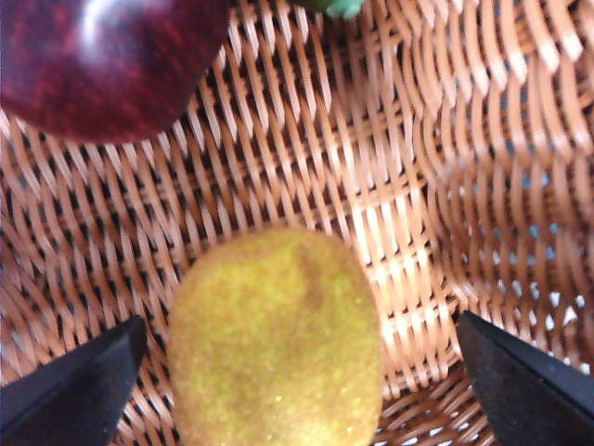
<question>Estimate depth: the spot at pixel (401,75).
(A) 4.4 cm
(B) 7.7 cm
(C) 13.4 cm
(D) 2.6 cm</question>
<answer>C</answer>
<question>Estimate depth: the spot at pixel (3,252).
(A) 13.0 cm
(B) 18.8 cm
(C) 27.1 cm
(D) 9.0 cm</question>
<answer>A</answer>
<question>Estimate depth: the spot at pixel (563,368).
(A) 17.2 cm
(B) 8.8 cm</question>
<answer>B</answer>
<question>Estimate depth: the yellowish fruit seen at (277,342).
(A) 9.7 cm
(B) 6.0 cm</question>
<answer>A</answer>
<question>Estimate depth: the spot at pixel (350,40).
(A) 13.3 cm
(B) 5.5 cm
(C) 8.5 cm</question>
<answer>A</answer>
